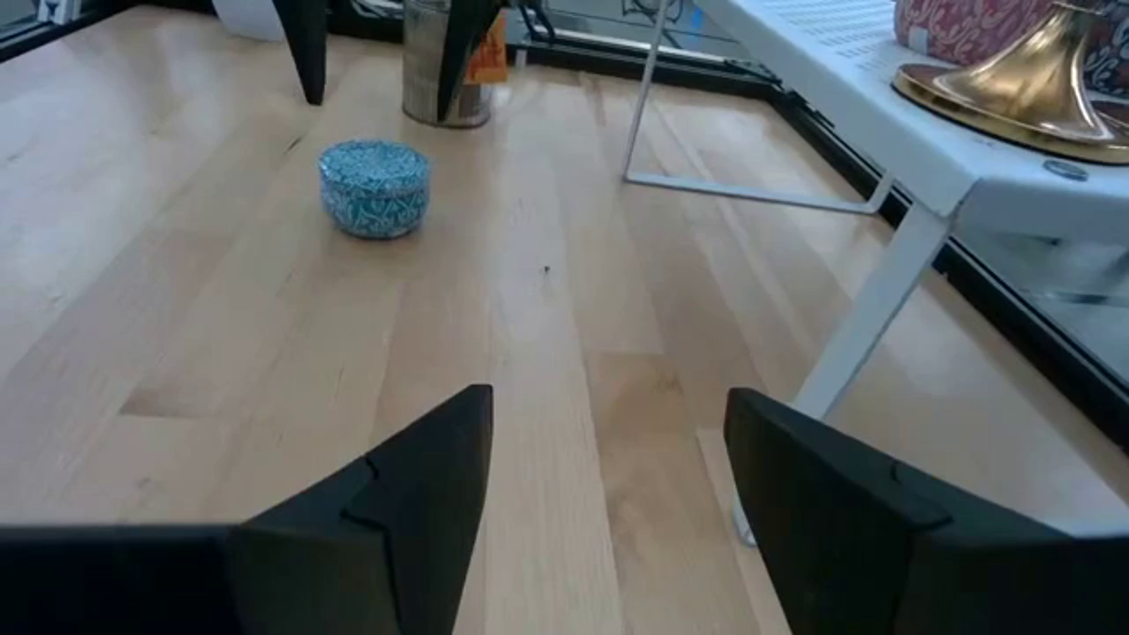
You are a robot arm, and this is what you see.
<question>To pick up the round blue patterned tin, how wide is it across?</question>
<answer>about 57mm</answer>
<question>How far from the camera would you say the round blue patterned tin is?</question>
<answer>about 317mm</answer>
